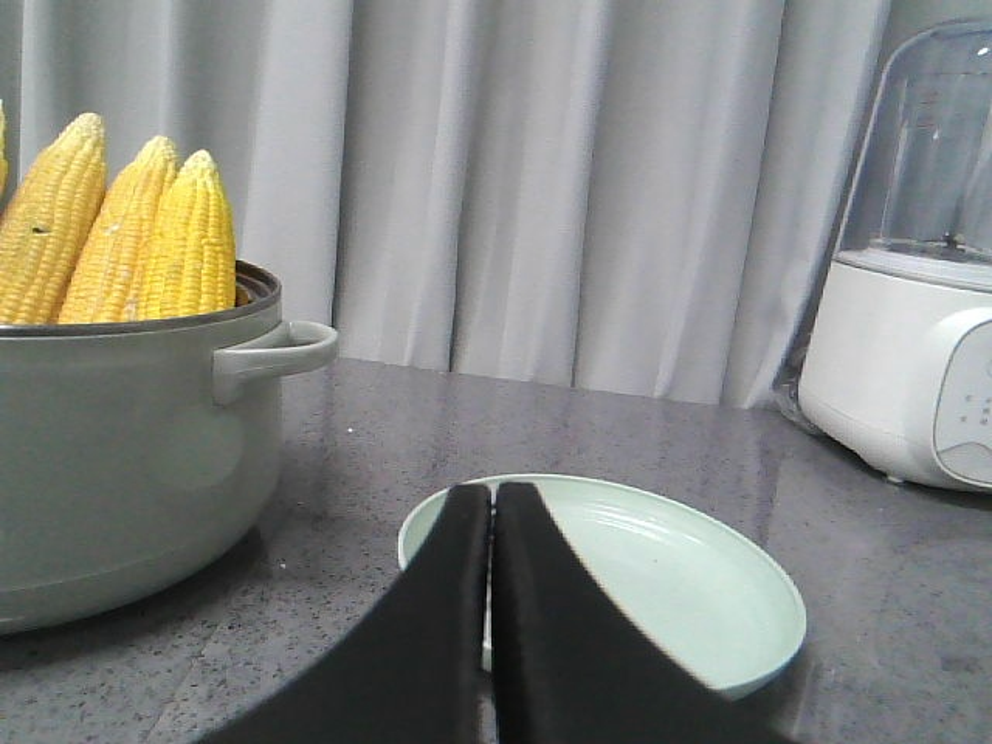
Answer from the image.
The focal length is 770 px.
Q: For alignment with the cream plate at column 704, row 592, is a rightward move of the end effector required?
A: yes
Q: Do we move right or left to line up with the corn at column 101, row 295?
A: left
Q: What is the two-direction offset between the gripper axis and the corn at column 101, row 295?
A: 20.1 centimeters left, 4.9 centimeters down
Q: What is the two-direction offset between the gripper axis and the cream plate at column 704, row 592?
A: 11.4 centimeters right, 20.2 centimeters down
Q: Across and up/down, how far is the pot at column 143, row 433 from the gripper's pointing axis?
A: 13.5 centimeters left, 6.9 centimeters down
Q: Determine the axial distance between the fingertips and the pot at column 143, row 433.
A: 17.1 centimeters
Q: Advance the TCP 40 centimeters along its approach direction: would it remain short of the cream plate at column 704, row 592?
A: no
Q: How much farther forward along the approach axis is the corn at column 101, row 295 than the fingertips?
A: 28.9 centimeters
